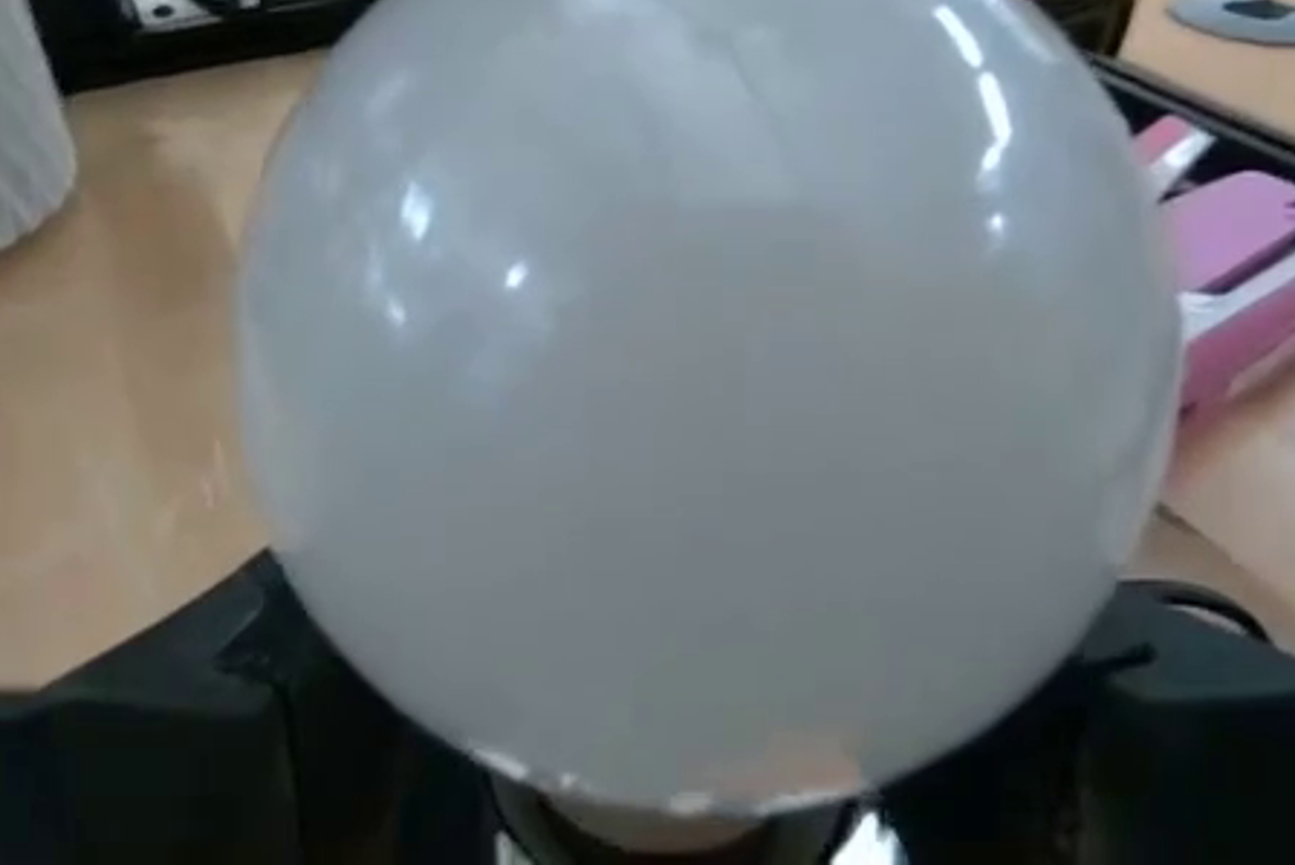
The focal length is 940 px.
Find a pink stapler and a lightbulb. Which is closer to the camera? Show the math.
Pink stapler: at (1284, 273), depth ~ 22.9 cm
Lightbulb: at (706, 499), depth ~ 5.3 cm
Comparison: 5.3 < 22.9
Answer: lightbulb
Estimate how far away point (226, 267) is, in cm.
29.5
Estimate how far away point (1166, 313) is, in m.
0.061
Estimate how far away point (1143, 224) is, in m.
0.060
